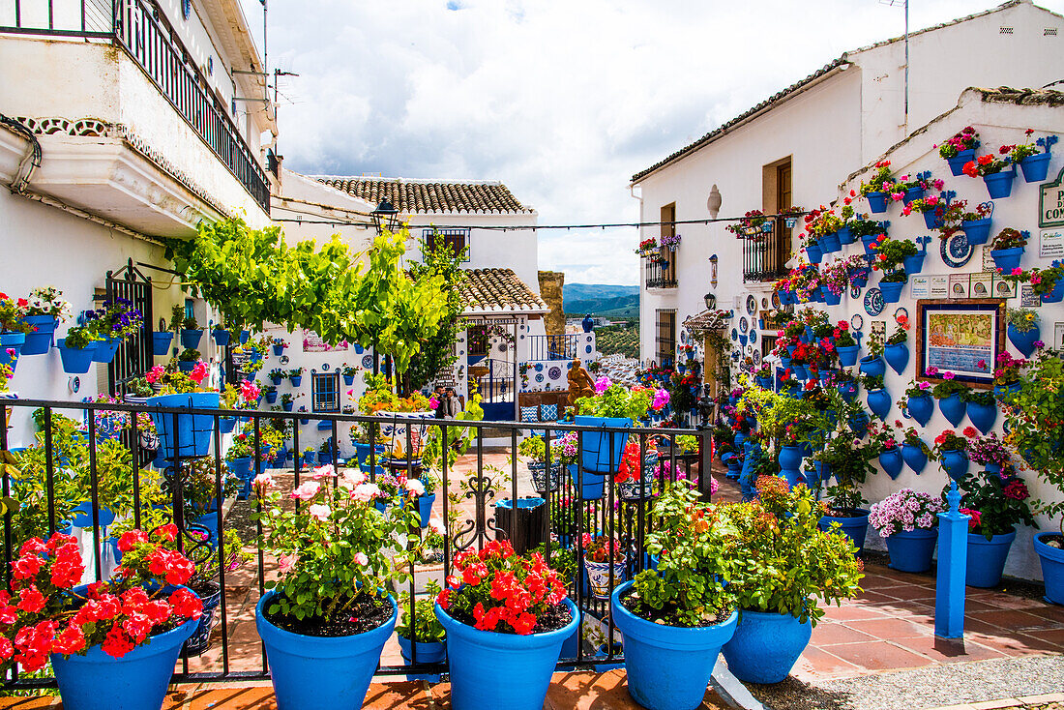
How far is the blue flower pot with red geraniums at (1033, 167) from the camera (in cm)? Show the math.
Opposite edges: (1019, 165), (1049, 165)
Real span ≈ 24.3 cm
Span in pixels = 1049 - 1019 = 30 px
Focal length ≈ 700 px
Distance from the camera = focal length × real span / span in pixels = 700 × 24.3 / 30 = 567.0 cm
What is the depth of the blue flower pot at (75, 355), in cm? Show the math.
Opposite edges: (57, 342), (97, 342)
Real span ≈ 27.2 cm
Span in pixels = 97 - 57 = 40 px
Distance from the camera = focal length × real span / span in pixels = 700 × 27.2 / 40 = 476.0 cm
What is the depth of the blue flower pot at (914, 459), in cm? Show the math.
Opposite edges: (902, 444), (924, 467)
Real span ≈ 31.1 cm
Span in pixels = √((924 - 902)² + (467 - 444)²) = 32 px
Distance from the camera = focal length × real span / span in pixels = 700 × 31.1 / 32 = 680.3 cm
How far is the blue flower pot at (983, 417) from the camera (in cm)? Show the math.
Opposite edges: (982, 403), (982, 434)
Real span ≈ 26.6 cm
Span in pixels = 434 - 403 = 31 px
Distance from the camera = focal length × real span / span in pixels = 700 × 26.6 / 31 = 600.6 cm
